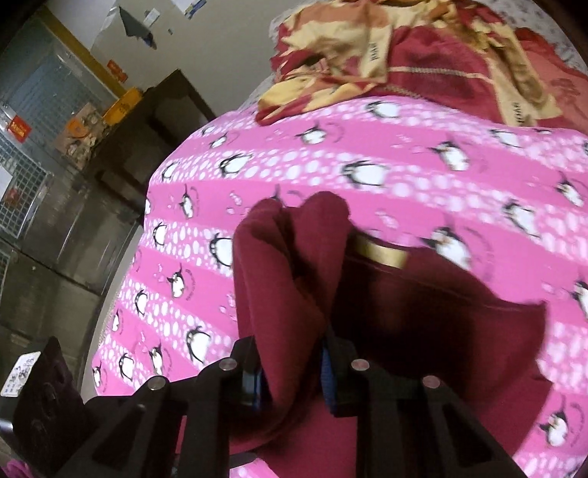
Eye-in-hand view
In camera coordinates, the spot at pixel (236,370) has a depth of 6.7 centimeters.
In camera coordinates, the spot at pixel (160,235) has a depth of 41.8 centimeters.
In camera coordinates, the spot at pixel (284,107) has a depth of 37.8 centimeters.
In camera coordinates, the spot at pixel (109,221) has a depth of 179.7 centimeters.
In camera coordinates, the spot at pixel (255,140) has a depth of 35.9 centimeters.
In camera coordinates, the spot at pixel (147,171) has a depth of 197.4 centimeters.
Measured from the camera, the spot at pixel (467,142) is 22.5 centimeters away.
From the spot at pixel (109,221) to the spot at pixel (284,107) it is 228.8 centimeters.
